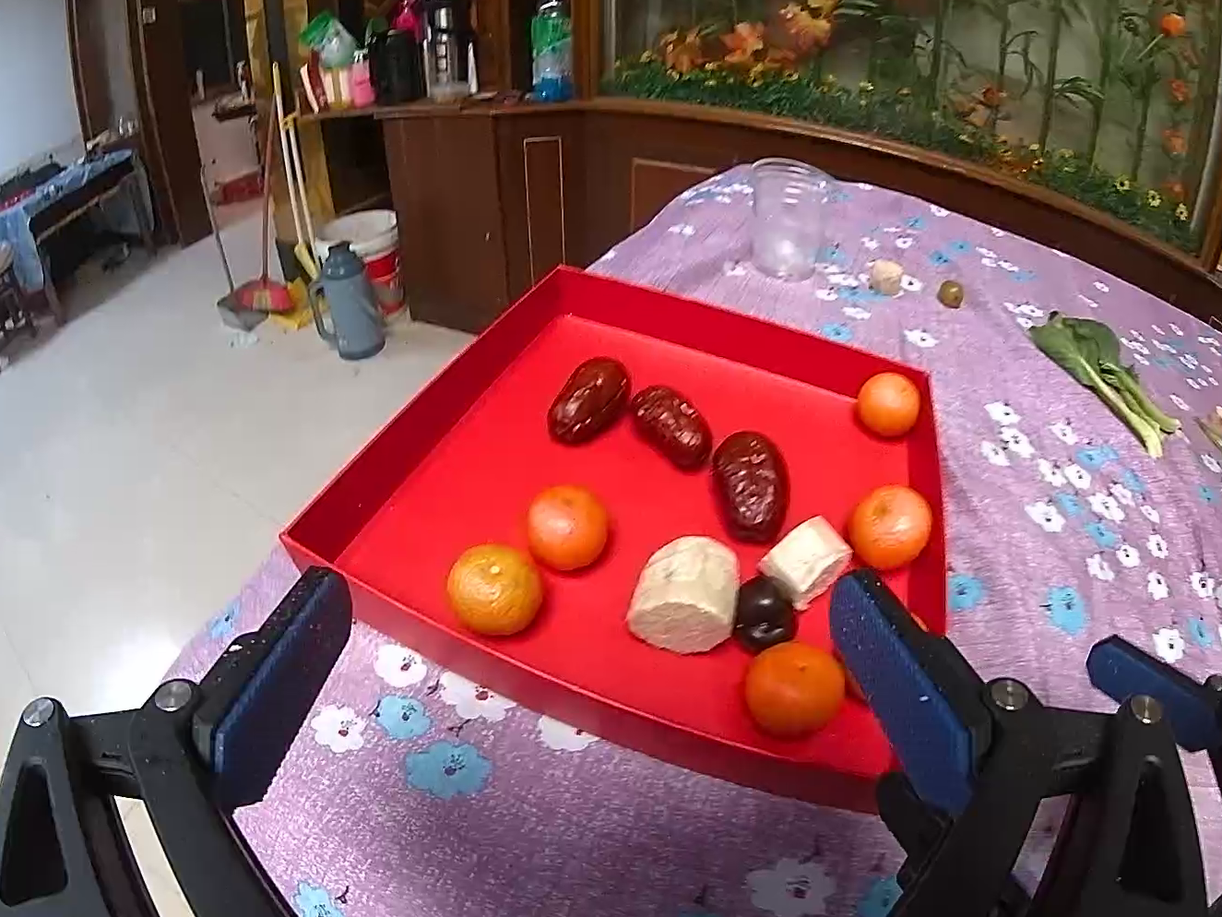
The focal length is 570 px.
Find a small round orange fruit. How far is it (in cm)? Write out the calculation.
Position in the image: (493, 589)
Opposite edges: (446, 589), (542, 589)
Apparent size = 542 - 446 = 96 px
Actual size ≈ 3.3 cm
Distance = focal length * actual size / apparent size = 570 * 3.3 / 96 = 19.6 cm
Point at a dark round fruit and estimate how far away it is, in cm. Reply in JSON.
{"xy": [765, 618], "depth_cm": 18.0}
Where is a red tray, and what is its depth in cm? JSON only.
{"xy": [453, 472], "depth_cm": 25.2}
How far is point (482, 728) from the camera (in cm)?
16.7
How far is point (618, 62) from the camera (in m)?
1.33
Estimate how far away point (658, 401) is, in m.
0.26
